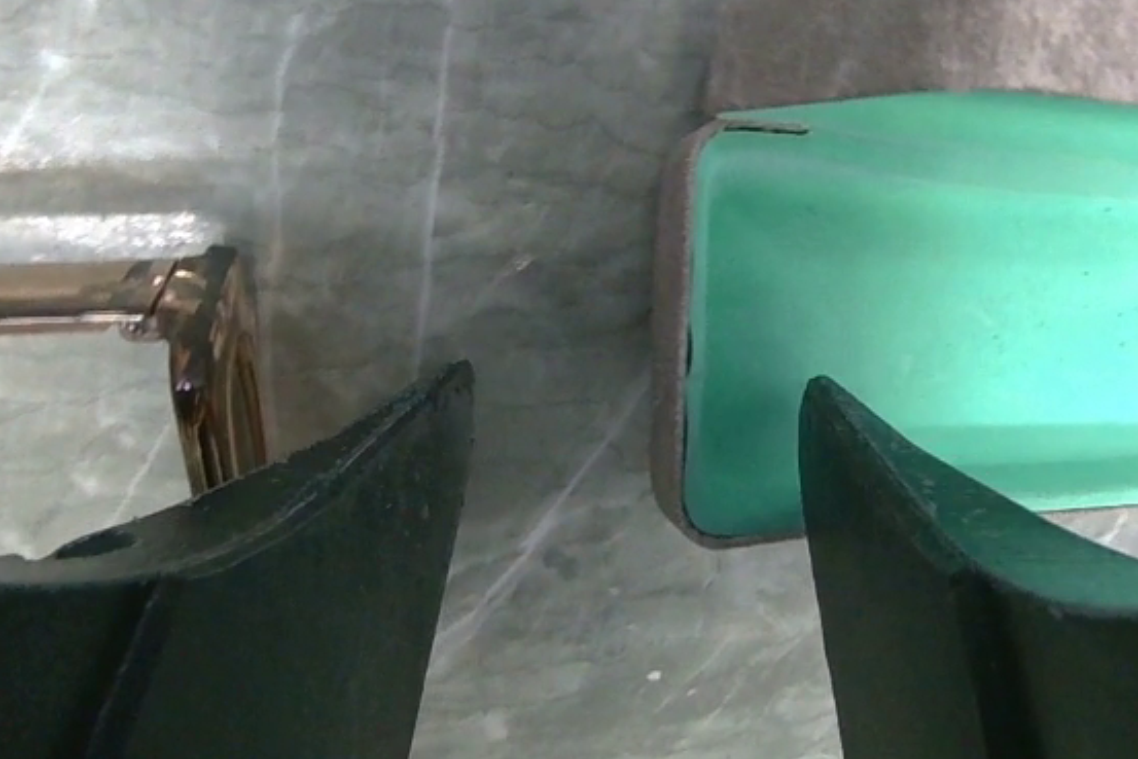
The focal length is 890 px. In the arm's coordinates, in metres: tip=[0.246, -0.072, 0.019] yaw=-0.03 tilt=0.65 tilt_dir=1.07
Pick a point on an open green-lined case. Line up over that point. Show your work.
Open green-lined case: at (1036, 301)
Spot straight below the gripper: (615, 360)
Error right in the picture ≈ 0.085 m
Error up in the picture ≈ 0.005 m
Picture right, in the arm's axes = (cos(yaw), sin(yaw)) = (cos(-0.03), sin(-0.03)) = (1.000, -0.030)
Picture up, in the arm's axes = (-sin(yaw), cos(yaw)) = (0.030, 1.000)
Move = error right × picture right + error up × picture up = 0.085 × (1.000, -0.030) + 0.005 × (0.030, 1.000) = (0.085, 0.002) m
Goal = tip + move = (0.246, -0.072) + (0.085, 0.002) = (0.331, -0.070) m
Distance to move = √(0.085² + 0.002²) = 0.085 m
Lined up before moving (within 0.02 m)? 0.085 ≥ 0.02, so no
